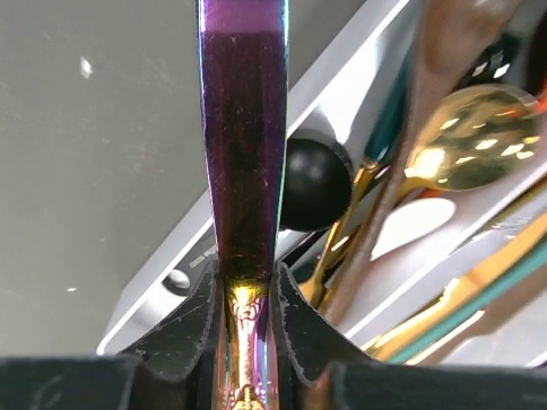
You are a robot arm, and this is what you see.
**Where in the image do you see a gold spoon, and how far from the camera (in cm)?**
471,145, 15.7 cm

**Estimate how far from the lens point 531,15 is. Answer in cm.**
Approximately 15.5 cm.

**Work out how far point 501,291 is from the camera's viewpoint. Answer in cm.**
Approximately 21.2 cm.

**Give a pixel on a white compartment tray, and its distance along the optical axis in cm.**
347,94, 17.1 cm

